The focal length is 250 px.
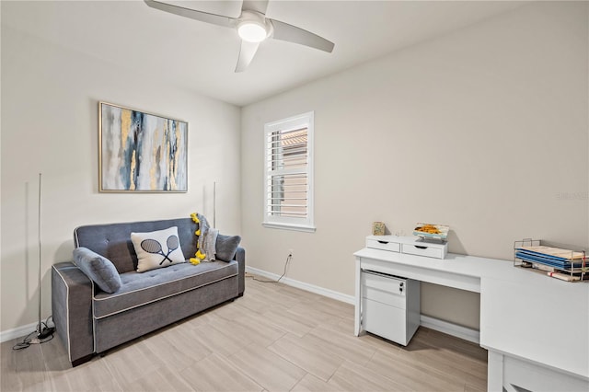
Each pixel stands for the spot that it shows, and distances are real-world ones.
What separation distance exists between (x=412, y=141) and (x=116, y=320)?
295 centimetres

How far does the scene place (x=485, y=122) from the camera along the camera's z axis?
200 cm

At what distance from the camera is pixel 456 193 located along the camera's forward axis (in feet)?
7.04

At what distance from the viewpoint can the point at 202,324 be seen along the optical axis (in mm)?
2346

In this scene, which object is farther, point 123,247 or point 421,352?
point 123,247

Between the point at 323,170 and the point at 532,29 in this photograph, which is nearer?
the point at 532,29

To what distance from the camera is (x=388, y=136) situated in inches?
98.7

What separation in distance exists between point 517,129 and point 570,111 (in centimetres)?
28

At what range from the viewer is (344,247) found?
2.83m

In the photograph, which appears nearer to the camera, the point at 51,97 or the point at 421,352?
the point at 421,352

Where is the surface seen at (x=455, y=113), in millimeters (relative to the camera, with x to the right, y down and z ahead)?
(1387, -712, 2141)

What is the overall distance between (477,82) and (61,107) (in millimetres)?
3736

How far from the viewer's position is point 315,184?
3.08m

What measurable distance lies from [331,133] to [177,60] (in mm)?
1839

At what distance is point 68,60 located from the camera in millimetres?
2395

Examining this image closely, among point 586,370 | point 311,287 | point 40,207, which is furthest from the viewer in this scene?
point 311,287

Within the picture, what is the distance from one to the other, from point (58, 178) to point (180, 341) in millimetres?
1915

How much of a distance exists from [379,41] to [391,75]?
348 mm

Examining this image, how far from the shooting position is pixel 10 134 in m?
2.11

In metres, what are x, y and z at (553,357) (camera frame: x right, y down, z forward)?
(0.85, 0.53, 0.81)

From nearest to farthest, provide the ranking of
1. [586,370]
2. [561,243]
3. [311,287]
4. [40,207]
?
[586,370], [561,243], [40,207], [311,287]

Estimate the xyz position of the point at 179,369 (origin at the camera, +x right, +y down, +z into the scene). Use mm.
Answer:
(-807, 1222, 1745)

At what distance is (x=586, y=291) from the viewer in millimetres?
1265
